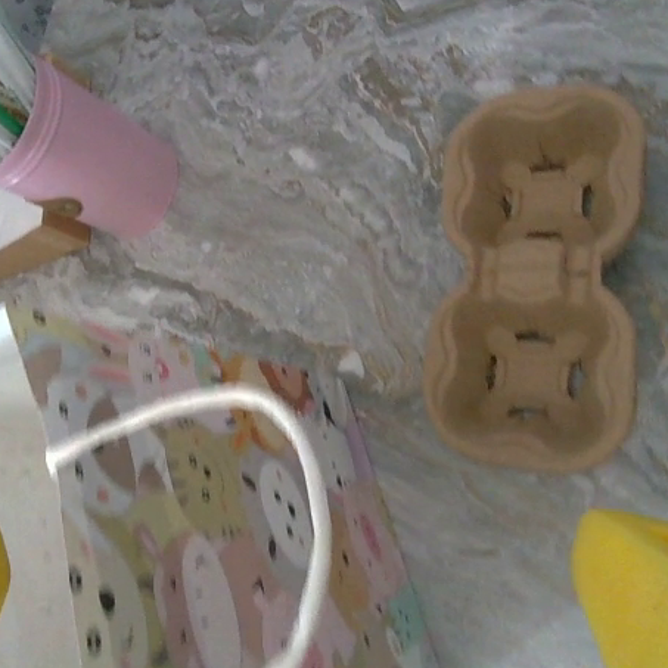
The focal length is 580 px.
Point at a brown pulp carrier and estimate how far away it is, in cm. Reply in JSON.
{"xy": [528, 381], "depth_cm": 34.2}
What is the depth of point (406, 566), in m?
0.371
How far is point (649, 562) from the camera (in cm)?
7.5
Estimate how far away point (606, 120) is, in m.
0.315
